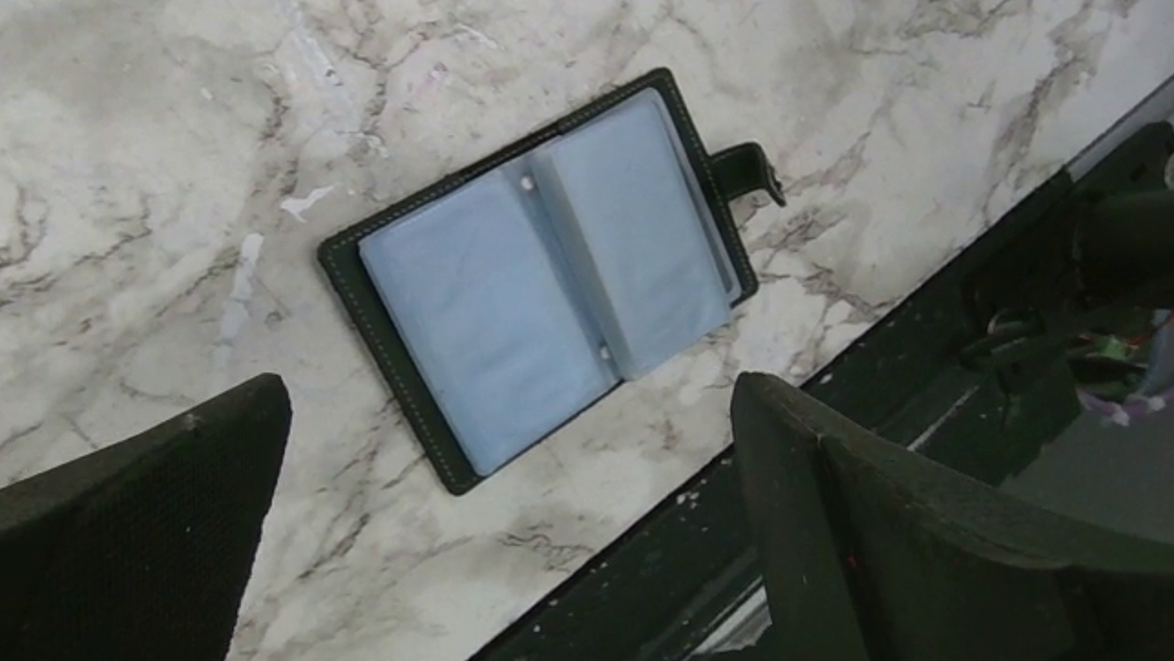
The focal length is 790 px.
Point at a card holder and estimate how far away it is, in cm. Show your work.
Location: (532, 280)
Endpoints: (507, 148), (636, 377)
Size in pixels = √((636 − 507)² + (377 − 148)²) = 263 px
Actual size ≈ 10.0 cm
Distance = focal length × actual size / size in pixels = 790 × 10.0 / 263 = 30.0 cm
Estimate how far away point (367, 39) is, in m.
0.27
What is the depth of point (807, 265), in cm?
35.9
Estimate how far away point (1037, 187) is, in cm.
42.8
